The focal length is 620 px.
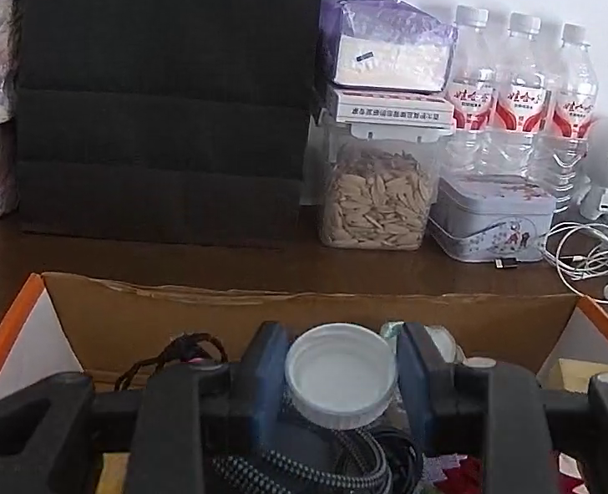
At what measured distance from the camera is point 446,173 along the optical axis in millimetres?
607

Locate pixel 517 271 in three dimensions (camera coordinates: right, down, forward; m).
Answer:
(0.199, 0.025, 0.562)

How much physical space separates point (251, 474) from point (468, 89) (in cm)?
48.6

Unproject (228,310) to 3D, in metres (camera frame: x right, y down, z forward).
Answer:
(-0.042, 0.036, 0.345)

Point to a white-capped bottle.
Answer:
[340,375]

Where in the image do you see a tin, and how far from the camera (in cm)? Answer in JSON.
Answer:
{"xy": [494, 216], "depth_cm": 55.6}

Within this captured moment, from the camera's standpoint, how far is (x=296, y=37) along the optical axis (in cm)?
48.5

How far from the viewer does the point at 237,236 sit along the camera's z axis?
0.552 metres

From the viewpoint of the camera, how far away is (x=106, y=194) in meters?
0.527

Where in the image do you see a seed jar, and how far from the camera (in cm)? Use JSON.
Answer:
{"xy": [377, 196], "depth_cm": 55.0}

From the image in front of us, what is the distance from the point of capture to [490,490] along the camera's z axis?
67mm

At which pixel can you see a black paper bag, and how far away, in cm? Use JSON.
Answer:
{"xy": [173, 45], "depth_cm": 48.5}

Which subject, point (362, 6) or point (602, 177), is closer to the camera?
point (362, 6)

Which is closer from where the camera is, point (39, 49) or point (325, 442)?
point (325, 442)

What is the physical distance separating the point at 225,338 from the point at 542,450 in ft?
0.949

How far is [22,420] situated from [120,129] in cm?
45.2

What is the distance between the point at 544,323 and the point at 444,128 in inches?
7.64

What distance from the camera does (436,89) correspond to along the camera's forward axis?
505 millimetres

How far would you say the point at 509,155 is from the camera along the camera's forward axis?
618mm

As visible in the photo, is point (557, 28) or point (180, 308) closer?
point (180, 308)

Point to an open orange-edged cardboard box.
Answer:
[315,308]

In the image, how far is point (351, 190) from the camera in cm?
54.6
